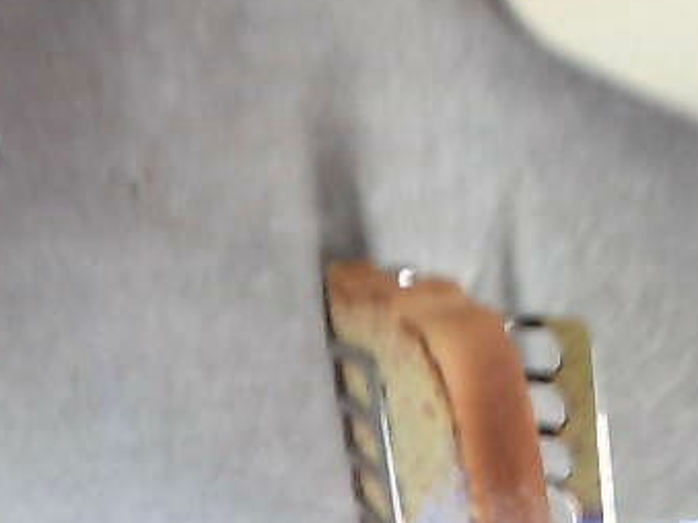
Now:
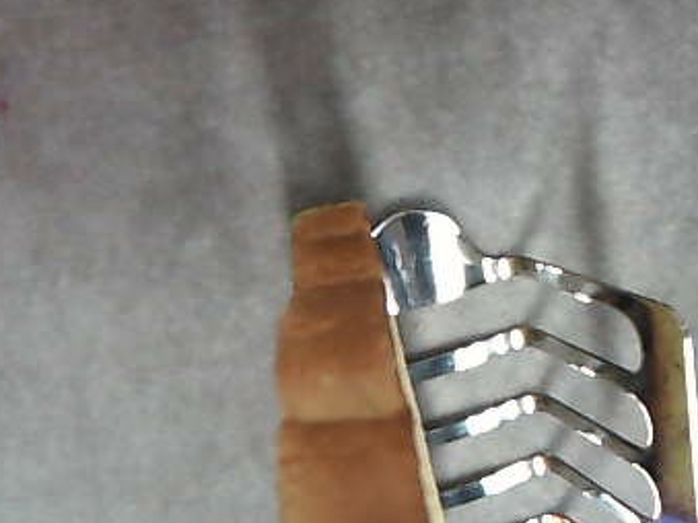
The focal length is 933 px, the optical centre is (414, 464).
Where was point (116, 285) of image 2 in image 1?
[204, 303]
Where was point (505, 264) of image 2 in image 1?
hidden
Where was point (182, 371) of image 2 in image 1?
[239, 370]
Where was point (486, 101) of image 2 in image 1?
[448, 209]
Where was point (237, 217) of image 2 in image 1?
[288, 265]
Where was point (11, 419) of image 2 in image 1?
[118, 393]
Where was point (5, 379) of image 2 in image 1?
[119, 363]
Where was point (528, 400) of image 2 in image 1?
hidden
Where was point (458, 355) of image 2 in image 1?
hidden
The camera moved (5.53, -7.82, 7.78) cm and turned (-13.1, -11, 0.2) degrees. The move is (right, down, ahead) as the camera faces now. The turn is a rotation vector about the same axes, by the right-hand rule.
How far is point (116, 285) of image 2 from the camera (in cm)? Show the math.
Same point in image 1: (204, 303)
Lens distortion: small
Without the rotation = (204, 303) rotated by (13.1, 11, -0.2) degrees = (378, 77)
Parallax in x = 378 - 116 = 262 px
Pixels from centre = 378 - 414 = -36 px
Depth = (focal length · move right - pixels from centre · move ahead) / parallax = (933 · 5.53 - (-36) · 7.78) / 262 = (5159.49 - (-280.08)) / 262 = 5439.57 / 262 = 20.8 cm
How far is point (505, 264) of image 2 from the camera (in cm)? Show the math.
Same point in image 1: hidden, so can't triangulate
Depth ≈ 23.1 cm
